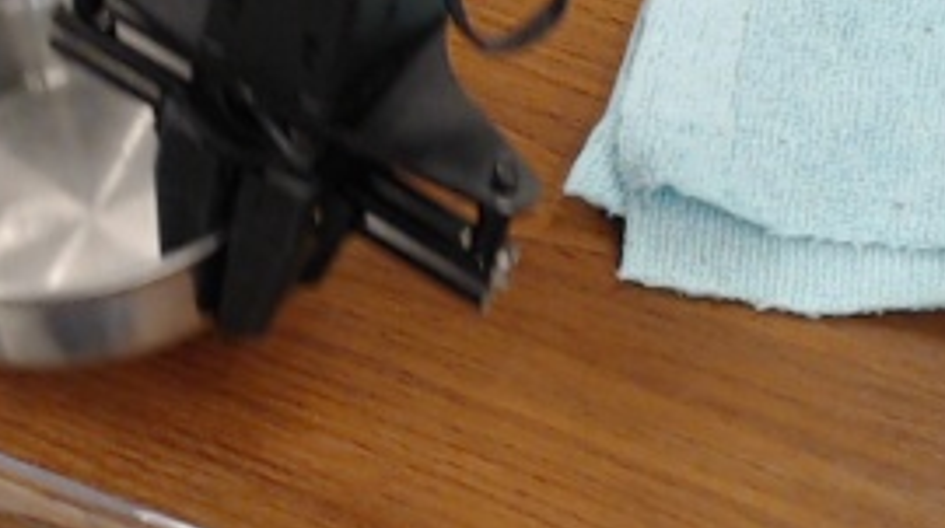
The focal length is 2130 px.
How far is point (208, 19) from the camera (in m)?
0.377
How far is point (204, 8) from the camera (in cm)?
38.8
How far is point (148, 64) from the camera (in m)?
0.401
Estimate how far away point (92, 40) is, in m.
0.405
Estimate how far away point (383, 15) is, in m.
0.369
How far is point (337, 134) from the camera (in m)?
0.374
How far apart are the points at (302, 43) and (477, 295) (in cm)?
5.8
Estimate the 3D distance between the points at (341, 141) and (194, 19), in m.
0.037
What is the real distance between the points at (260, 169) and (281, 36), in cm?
4.0
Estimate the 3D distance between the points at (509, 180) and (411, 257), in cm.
2.7
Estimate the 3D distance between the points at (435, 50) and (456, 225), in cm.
3.3
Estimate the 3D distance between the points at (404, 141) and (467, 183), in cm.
1.4
